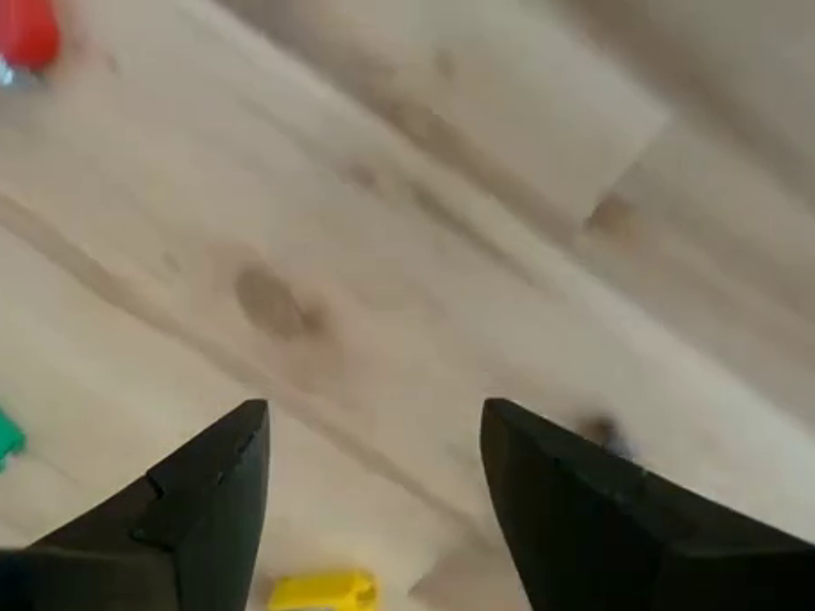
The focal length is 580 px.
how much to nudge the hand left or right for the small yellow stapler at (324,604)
Left: 0.013 m.

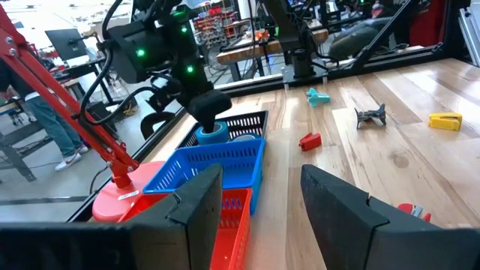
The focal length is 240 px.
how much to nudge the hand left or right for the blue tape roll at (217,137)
Left: 0.054 m.

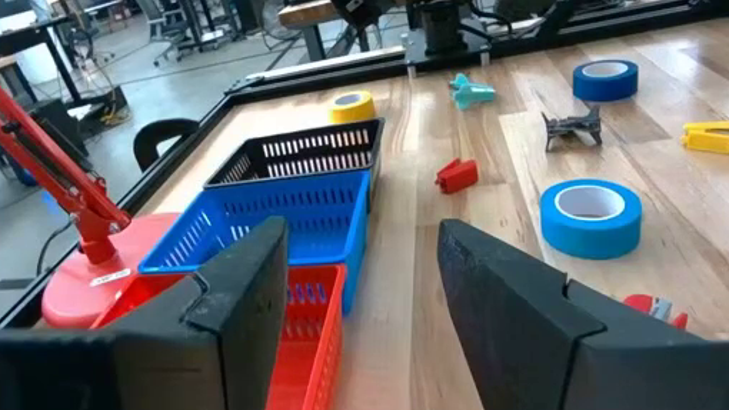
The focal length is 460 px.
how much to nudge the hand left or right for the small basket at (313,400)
Left: 0.016 m.

